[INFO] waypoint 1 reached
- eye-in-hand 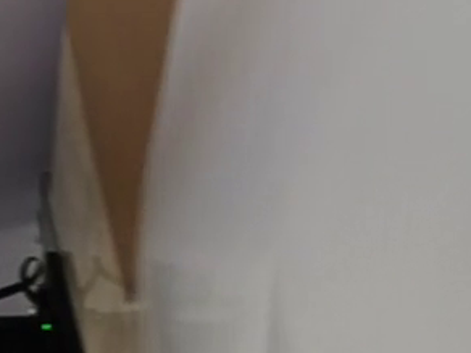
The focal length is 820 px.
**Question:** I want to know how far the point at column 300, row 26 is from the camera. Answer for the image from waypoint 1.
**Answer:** 22.4 centimetres.

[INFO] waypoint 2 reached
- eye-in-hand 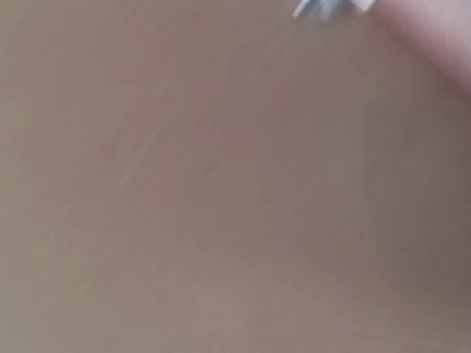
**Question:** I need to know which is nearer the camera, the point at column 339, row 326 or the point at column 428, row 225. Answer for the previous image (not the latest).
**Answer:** The point at column 428, row 225.

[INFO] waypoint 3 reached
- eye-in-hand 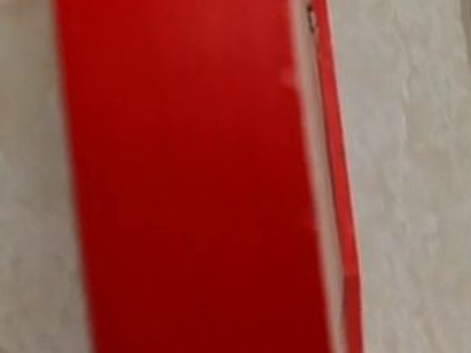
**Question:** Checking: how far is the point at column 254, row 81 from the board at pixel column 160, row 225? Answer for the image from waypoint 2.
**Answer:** 4.5 centimetres.

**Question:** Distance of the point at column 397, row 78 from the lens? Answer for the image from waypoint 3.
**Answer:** 44.9 centimetres.

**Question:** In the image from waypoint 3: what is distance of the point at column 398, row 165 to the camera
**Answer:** 44.3 centimetres.

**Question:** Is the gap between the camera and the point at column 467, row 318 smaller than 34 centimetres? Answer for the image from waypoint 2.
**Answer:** Yes.

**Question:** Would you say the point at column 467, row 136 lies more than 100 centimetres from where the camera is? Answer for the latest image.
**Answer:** No.

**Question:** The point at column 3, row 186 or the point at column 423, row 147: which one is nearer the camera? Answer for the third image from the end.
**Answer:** The point at column 423, row 147.

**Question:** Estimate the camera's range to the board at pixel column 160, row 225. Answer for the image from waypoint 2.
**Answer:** 21.5 centimetres.

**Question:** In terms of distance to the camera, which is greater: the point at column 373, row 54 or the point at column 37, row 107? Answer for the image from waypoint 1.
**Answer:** The point at column 37, row 107.

